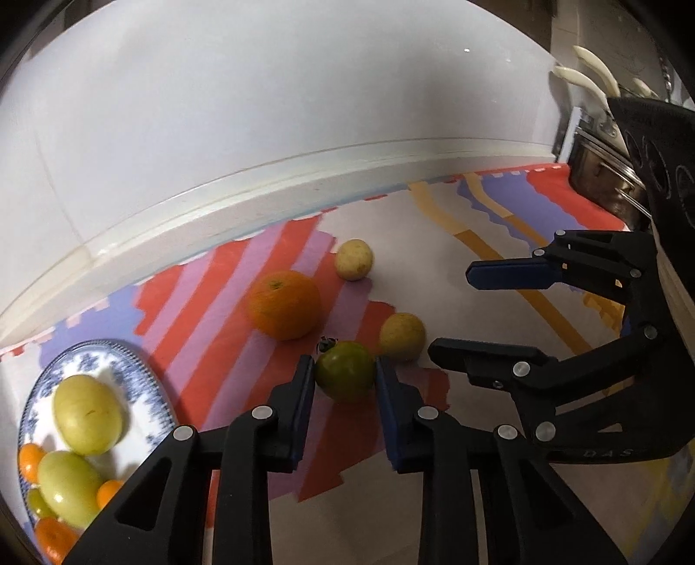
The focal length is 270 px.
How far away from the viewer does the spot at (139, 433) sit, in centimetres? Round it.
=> 10 cm
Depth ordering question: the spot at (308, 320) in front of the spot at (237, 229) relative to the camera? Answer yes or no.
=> yes
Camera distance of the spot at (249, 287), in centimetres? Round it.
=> 19 cm
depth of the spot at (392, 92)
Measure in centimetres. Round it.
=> 19 cm
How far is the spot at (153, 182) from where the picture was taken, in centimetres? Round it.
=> 15 cm
